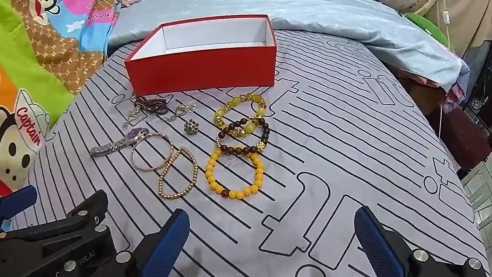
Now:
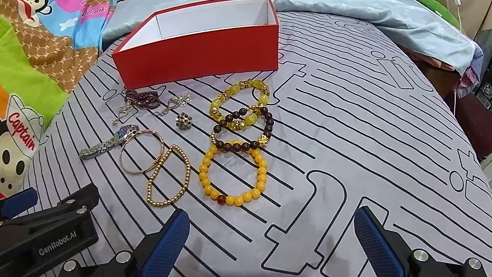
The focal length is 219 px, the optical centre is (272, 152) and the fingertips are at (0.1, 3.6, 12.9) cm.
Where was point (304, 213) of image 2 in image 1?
[295, 206]
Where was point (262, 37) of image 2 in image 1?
[260, 57]
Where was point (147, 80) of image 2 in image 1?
[156, 88]
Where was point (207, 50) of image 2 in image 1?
[212, 66]
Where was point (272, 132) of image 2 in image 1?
[268, 139]
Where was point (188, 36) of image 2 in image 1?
[195, 52]
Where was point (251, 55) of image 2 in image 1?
[250, 72]
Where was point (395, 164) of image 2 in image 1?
[374, 169]
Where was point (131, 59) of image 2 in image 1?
[141, 69]
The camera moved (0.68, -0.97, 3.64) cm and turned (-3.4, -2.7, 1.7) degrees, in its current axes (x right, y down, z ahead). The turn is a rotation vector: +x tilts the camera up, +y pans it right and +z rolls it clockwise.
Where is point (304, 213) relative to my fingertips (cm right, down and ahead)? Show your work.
Same point in image 1: (295, 206)
Lens distortion: small
Corrected for the turn = (295, 206) rotated by (3.4, 2.7, -1.7) degrees = (307, 192)
Parallax in y = 192 - 213 = -21 px
Pixels from centre = 192 - 152 = 40 px
Depth = (focal length * move down - pixels from centre * move ahead) / parallax = (219 * (-0.97) - 40 * 3.64) / (-21) = (-212.43 - 145.6) / (-21) = -358.03 / (-21) = 17.0 cm
Right of the camera ~ 2.6 cm
Down from the camera ~ 4.9 cm
From the fingertips = (right, down, depth) - fingertips = (2.6, 4.9, 17.0) - (0.1, 3.6, 12.9) = (2.5, 1.3, 4.1) cm
Is that point where the fingertips would close? no
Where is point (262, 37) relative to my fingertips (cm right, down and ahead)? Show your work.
Same point in image 1: (260, 57)
Lens distortion: too large to triangulate
Depth ~ 23.6 cm
Right of the camera ~ -1.2 cm
Down from the camera ~ -13.7 cm
From the fingertips = (right, down, depth) - fingertips = (-1.2, -13.7, 23.6) - (0.1, 3.6, 12.9) = (-1.3, -17.3, 10.7) cm
Is that point where the fingertips would close? no
